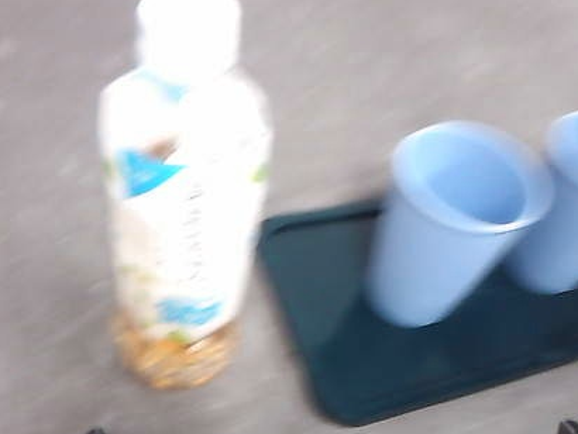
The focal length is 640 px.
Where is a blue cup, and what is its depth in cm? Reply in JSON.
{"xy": [471, 189], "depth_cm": 40.5}
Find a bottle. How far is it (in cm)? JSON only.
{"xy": [186, 133], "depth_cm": 22.9}
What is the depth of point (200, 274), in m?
0.279
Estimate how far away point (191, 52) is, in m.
0.214
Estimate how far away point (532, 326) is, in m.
0.449
